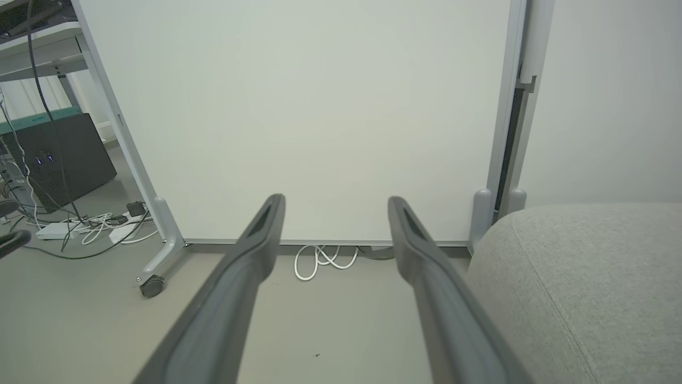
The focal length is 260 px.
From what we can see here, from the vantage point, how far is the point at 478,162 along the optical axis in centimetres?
61.8

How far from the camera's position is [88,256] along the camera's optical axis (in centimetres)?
99.3

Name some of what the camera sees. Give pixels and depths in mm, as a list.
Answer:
- seat (581, 283): 250 mm

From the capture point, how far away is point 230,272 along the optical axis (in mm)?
71

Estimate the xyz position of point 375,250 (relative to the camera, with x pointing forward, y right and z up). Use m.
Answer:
(0.837, 0.121, -0.190)

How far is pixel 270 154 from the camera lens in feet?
2.27

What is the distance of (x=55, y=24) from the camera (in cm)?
70.7

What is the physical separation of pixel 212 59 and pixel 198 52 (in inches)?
1.48

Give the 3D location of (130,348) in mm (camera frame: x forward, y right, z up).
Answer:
(625, -517, -390)

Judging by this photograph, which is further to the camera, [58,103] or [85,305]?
[58,103]

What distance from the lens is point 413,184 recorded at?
0.67 metres

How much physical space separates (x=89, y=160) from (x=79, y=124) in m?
0.23

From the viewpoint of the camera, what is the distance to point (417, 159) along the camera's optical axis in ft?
2.09

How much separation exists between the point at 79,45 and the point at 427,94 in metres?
1.08

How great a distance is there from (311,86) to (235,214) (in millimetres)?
459

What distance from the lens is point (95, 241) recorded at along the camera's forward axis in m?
1.08

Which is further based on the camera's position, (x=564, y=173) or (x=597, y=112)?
(x=564, y=173)

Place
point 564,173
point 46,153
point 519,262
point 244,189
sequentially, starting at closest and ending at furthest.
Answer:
1. point 519,262
2. point 564,173
3. point 244,189
4. point 46,153
